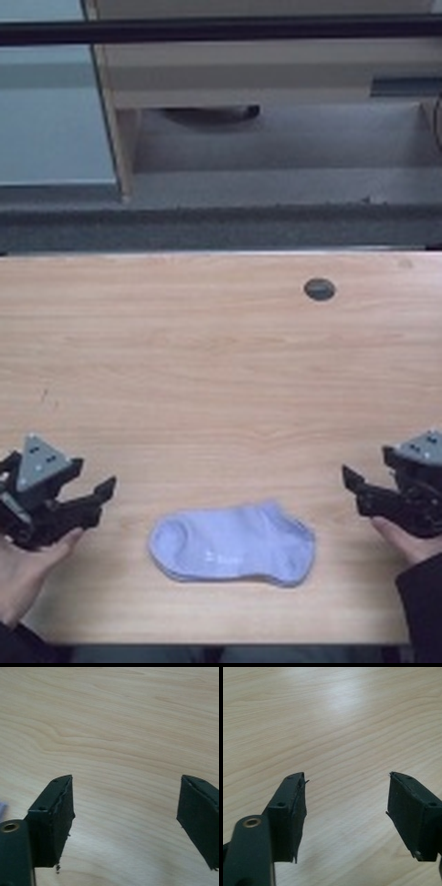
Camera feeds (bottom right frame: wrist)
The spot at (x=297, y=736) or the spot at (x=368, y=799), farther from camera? the spot at (x=297, y=736)
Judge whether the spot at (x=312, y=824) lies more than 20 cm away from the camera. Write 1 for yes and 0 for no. 0
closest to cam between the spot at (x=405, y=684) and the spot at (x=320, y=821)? the spot at (x=320, y=821)
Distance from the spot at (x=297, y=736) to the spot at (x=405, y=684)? 16.8 cm
